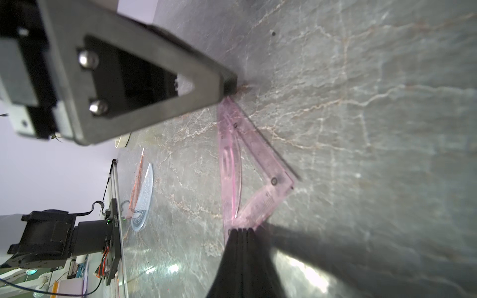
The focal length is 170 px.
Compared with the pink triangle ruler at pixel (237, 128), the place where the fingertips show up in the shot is lower.
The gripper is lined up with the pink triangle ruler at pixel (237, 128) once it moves 2 millimeters to the left and 41 millimeters up.
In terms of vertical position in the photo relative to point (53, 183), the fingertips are further down.
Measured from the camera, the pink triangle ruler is 128 millimeters away.
